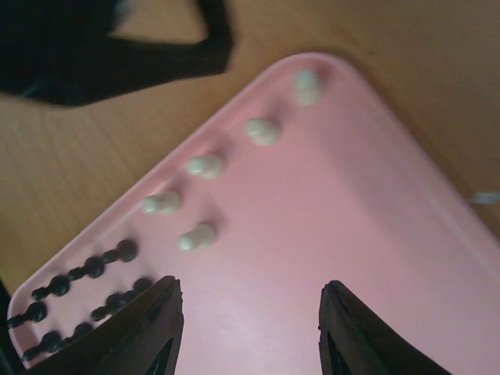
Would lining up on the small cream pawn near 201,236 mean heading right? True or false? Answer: false
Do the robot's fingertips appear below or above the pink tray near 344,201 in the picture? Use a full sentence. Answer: In the picture, the robot's fingertips are below the pink tray near 344,201.
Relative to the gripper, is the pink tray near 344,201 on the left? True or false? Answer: false
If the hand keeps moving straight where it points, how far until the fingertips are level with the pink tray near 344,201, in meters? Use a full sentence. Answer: Along the gripper's pointing direction, the pink tray near 344,201 lies ahead of the fingertips by 0.085 m.
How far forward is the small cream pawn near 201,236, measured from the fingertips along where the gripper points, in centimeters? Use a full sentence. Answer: Looking down the gripper's axis, the fingertips are behind the small cream pawn near 201,236 by 8.4 cm.
